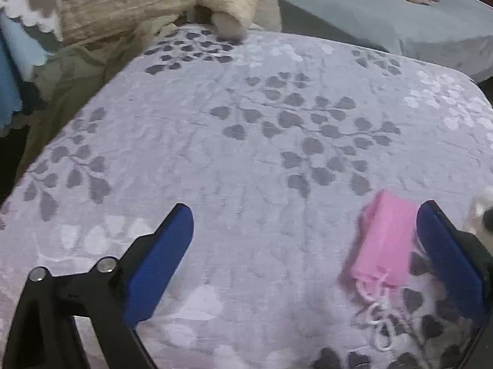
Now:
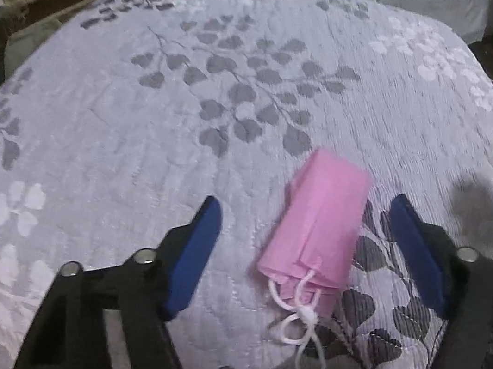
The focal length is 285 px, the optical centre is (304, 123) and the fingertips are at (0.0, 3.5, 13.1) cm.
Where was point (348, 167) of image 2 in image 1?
[404, 203]
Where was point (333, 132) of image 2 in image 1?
[385, 177]
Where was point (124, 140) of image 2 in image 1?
[222, 183]
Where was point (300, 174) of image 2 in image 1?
[369, 209]
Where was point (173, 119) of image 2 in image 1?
[261, 167]
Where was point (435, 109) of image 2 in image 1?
[459, 154]
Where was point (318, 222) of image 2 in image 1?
[386, 241]
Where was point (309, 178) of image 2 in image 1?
[378, 212]
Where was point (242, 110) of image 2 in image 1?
[316, 160]
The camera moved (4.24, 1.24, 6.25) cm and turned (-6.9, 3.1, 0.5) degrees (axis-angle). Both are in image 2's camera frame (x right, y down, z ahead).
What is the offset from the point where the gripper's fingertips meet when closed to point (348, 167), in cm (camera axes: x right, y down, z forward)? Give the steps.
Same point in image 1: (404, 203)
Lens distortion: too large to triangulate
Depth by eye: about 16.1 cm
Right of the camera = (x - centre x) * depth / focal length = (348 - 304) * 16.1 / 285 = 2.5 cm
Down from the camera = (y - centre y) * depth / focal length = (167 - 123) * 16.1 / 285 = 2.5 cm
From the fingertips = (right, down, depth) - fingertips = (2.5, 2.5, 16.1) - (0.0, 3.5, 13.1) = (2.5, -1.0, 3.0) cm
Would the fingertips close on that exact spot? no
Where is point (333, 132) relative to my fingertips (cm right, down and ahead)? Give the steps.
Same point in image 1: (385, 177)
Lens distortion: too large to triangulate
Depth by eye: about 20.7 cm
Right of the camera = (x - centre x) * depth / focal length = (333 - 304) * 20.7 / 285 = 2.1 cm
Down from the camera = (y - centre y) * depth / focal length = (132 - 123) * 20.7 / 285 = 0.7 cm
From the fingertips = (right, down, depth) - fingertips = (2.1, 0.7, 20.7) - (0.0, 3.5, 13.1) = (2.1, -2.8, 7.6) cm
Would the fingertips close on that exact spot? no
